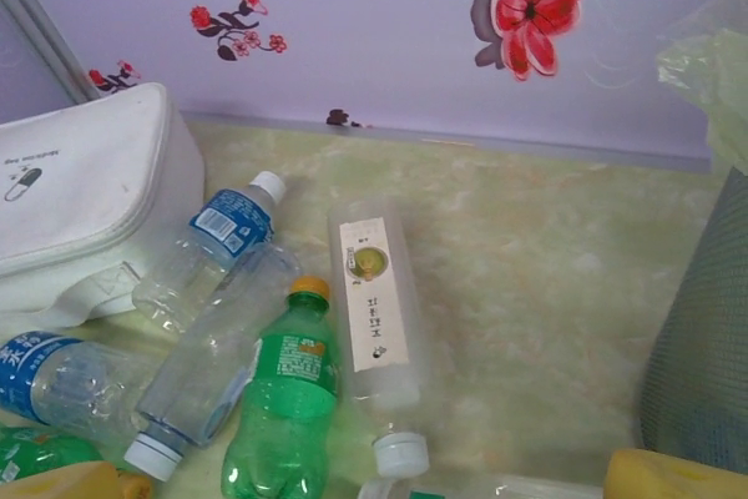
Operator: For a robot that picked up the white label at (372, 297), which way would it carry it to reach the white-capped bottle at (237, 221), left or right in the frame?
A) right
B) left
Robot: B)
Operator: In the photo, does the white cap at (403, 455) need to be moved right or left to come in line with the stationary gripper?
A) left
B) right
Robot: A)
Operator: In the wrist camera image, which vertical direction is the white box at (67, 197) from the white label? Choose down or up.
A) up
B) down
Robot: A)
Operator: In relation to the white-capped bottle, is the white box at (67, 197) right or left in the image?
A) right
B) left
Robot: B)
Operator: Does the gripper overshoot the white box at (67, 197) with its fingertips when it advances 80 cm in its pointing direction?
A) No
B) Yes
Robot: B)
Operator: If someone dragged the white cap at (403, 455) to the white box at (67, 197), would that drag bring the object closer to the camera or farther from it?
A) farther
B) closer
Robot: A)
